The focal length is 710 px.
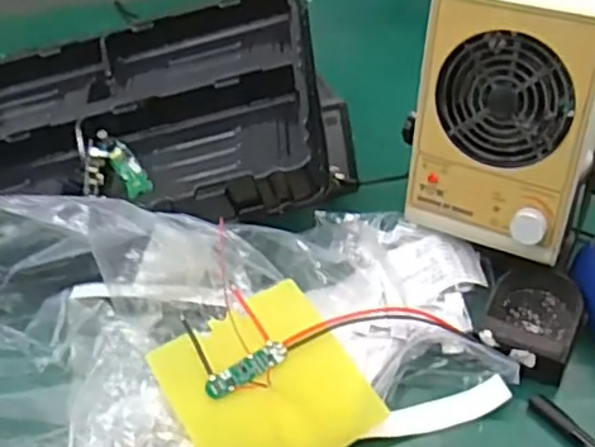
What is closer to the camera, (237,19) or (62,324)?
(62,324)

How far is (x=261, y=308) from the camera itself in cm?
57.0

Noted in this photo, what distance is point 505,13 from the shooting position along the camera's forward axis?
53.7 centimetres

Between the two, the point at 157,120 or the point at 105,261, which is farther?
the point at 157,120

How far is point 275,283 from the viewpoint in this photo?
59.2cm

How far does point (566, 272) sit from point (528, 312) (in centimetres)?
5.9

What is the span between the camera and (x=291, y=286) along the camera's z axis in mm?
583

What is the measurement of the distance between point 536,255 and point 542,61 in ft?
0.547

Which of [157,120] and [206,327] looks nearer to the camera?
[206,327]

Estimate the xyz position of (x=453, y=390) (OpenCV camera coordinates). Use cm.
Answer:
(12.6, 13.4, 57.0)

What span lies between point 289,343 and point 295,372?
0.079 feet

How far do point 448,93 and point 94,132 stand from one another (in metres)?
0.358

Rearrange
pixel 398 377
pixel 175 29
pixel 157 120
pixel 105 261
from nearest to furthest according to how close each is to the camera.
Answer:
1. pixel 105 261
2. pixel 398 377
3. pixel 157 120
4. pixel 175 29

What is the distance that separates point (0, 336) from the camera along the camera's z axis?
0.566m

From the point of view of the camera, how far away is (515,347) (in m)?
0.561

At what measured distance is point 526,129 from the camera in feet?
1.852

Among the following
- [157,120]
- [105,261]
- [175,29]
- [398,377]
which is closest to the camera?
[105,261]

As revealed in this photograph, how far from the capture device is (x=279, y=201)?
0.608 meters

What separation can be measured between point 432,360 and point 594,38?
279 millimetres

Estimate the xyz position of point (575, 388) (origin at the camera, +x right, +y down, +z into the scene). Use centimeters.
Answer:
(22.5, 13.3, 57.0)

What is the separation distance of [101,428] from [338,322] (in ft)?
0.622

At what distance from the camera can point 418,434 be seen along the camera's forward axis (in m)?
0.535

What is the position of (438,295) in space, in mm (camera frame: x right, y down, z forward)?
(125, 64, 626)
